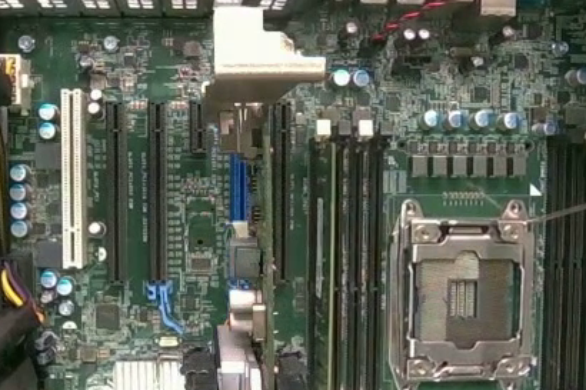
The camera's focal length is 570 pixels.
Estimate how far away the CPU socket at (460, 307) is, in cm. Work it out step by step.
Actual size ~ 8.3 cm
Endpoints: (460, 219), (460, 380)
Size in the image = 380 - 219 = 161 px
Distance from the camera = focal length * actual size / size in the image = 570 * 8.3 / 161 = 29.4 cm
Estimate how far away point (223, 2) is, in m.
0.26
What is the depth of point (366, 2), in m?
0.27
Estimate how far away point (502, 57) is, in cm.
28.7
